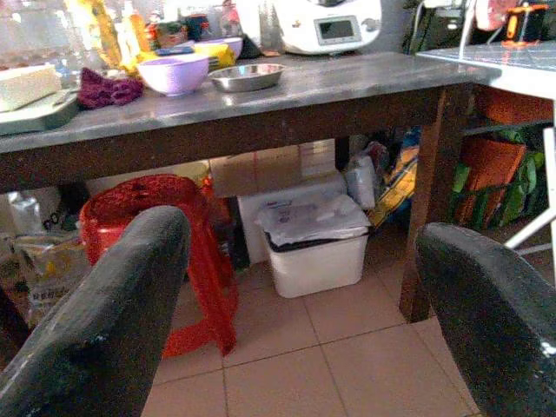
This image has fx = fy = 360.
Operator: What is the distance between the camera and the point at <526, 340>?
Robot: Looks like 6.0 cm.
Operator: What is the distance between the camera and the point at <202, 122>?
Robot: Looks like 59.5 cm.
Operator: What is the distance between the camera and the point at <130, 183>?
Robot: Looks like 96.0 cm.
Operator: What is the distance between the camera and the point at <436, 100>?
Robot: Looks like 68.6 cm.
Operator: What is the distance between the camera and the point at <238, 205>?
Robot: Looks like 122.3 cm.
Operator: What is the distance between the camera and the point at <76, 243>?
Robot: Looks like 100.7 cm.
